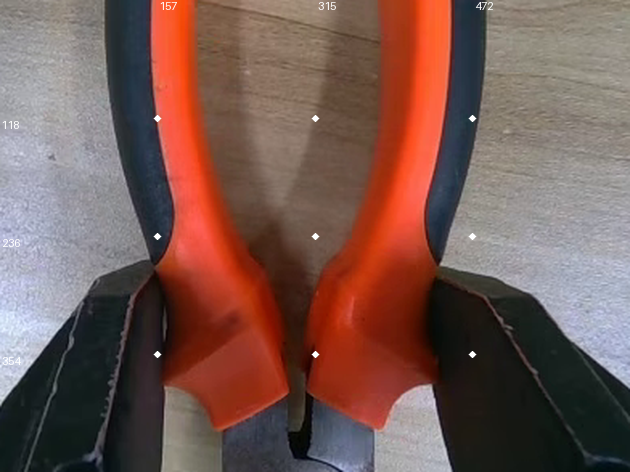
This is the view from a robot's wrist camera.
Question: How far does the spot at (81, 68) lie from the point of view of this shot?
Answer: 10.7cm

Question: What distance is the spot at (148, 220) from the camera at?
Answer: 8.6cm

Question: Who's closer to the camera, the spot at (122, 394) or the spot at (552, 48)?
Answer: the spot at (122, 394)

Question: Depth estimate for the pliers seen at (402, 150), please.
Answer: 8.9cm

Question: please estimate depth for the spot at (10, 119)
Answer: 10.6cm

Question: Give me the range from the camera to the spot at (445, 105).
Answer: 8.8cm

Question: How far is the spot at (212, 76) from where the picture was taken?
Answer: 10.4cm

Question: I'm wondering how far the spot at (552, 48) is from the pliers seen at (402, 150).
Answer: 4.7cm

